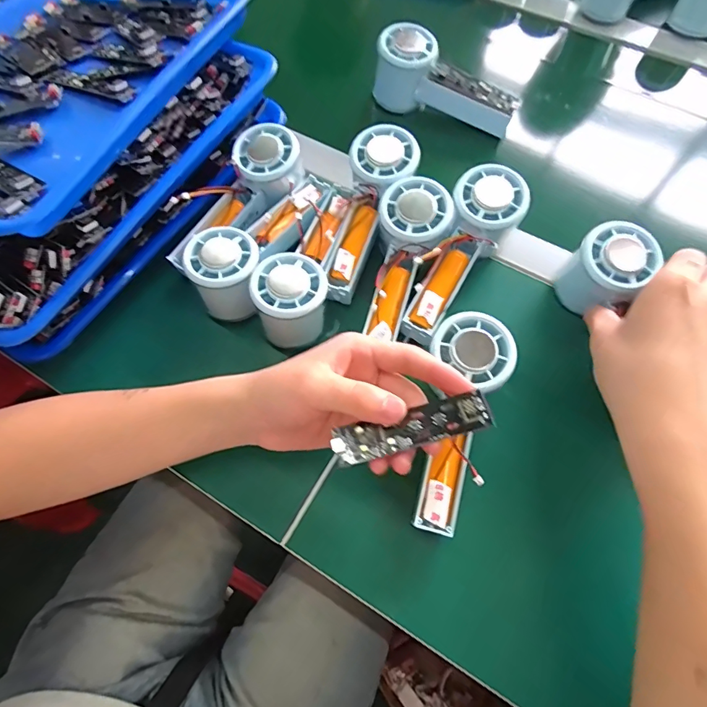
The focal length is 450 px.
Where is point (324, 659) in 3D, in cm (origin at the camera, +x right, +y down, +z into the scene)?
(-2.8, 29.6, 42.9)

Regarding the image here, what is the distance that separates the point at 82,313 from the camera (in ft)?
1.181

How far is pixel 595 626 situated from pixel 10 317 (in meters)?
0.452

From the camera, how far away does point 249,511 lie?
331 millimetres

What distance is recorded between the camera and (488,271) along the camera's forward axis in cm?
40.4

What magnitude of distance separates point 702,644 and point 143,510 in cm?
48.9

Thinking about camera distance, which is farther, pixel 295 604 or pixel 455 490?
pixel 295 604

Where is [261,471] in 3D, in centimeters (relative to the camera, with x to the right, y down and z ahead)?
(-7.0, 9.0, 33.8)

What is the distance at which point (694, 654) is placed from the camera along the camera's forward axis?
0.723ft

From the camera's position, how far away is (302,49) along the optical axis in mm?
1364

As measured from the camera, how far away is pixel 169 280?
0.402 m

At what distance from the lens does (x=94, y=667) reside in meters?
0.399

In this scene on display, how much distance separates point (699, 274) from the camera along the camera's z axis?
0.946 feet

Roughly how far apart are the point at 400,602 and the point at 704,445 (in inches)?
8.22

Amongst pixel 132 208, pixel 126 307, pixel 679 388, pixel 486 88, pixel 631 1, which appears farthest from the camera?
pixel 631 1

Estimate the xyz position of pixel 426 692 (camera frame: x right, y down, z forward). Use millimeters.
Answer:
(139, 651, 859)

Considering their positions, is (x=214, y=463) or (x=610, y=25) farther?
(x=610, y=25)

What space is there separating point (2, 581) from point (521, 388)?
1236 mm

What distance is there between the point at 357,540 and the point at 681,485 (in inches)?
7.93

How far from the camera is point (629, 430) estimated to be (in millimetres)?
259

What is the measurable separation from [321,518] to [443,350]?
6.02 inches

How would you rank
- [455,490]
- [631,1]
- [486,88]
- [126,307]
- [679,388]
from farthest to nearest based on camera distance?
[631,1] > [486,88] > [126,307] > [455,490] > [679,388]

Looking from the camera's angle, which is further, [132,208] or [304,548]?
[132,208]
